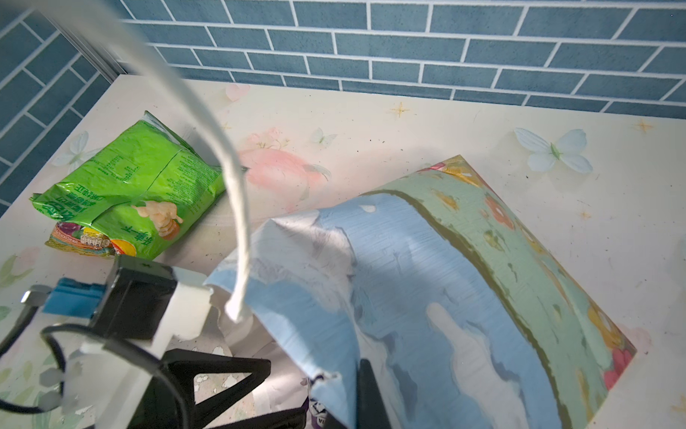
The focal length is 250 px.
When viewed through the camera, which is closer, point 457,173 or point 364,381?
point 364,381

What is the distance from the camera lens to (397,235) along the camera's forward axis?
152 millimetres

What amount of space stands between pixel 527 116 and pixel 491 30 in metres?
0.142

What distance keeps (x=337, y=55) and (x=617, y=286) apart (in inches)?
20.56

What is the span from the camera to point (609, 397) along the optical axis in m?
0.246

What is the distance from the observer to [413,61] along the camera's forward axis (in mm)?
445

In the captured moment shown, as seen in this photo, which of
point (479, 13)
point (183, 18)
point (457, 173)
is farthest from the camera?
point (183, 18)

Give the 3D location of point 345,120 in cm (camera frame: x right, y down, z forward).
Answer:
(0.7, -15.9, 47.0)

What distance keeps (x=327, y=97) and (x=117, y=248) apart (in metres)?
0.393

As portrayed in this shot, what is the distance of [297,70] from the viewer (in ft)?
1.701

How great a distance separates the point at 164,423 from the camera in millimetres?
133

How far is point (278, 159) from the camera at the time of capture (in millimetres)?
447

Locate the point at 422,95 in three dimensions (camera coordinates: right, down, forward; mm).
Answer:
(154, -211, 489)

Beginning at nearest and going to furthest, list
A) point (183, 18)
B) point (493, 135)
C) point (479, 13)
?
point (479, 13) < point (493, 135) < point (183, 18)

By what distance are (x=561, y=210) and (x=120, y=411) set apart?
1.584 feet

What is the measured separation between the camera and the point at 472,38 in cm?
39.4

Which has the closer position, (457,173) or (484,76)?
(457,173)

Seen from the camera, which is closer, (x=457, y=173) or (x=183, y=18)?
(x=457, y=173)

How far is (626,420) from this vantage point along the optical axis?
0.773 feet

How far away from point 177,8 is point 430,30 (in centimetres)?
44.6

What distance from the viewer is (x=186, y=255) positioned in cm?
37.5

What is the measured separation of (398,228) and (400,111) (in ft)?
1.190

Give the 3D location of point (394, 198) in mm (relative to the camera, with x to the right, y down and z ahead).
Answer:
(35, -10, 171)
